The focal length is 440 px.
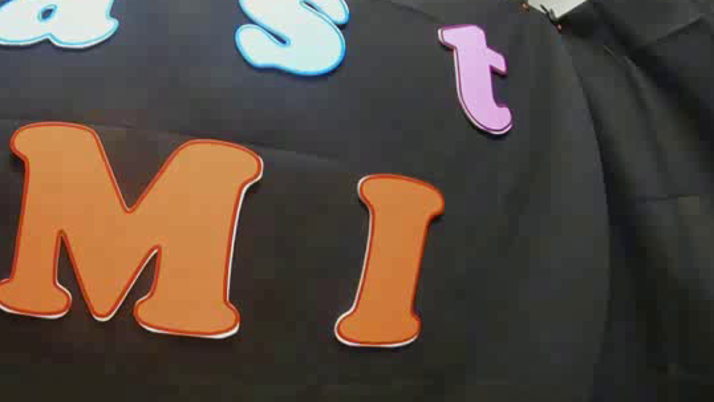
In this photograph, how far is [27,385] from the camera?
40.1 cm

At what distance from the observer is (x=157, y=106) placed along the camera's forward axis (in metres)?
0.535

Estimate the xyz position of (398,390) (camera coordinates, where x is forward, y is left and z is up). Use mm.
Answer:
(694, -98, -369)

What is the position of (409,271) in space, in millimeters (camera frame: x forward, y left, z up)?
(707, -92, -128)

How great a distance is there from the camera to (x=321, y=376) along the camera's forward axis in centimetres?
62.3

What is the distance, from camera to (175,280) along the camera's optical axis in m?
0.519

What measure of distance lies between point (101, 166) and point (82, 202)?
6.1 centimetres

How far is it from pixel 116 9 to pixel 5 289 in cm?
50.6

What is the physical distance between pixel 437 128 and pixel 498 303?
1.289ft

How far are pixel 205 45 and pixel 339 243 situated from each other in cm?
39.6

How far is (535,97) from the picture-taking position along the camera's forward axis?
0.908 meters

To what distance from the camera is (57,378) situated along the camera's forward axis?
16.82 inches

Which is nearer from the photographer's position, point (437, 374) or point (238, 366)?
point (238, 366)

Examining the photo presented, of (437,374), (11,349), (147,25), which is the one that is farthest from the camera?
(437,374)

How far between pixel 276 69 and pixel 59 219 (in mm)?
408

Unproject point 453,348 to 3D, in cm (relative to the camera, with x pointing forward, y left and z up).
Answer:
(75.5, -20.0, -29.7)

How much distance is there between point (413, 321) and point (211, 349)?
0.348 meters

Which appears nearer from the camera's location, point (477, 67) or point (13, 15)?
point (13, 15)

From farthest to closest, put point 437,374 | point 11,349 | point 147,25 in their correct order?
point 437,374
point 147,25
point 11,349

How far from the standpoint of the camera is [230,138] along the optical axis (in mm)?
579

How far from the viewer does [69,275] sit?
449 millimetres

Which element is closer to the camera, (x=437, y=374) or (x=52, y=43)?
(x=52, y=43)

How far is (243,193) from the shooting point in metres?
0.578
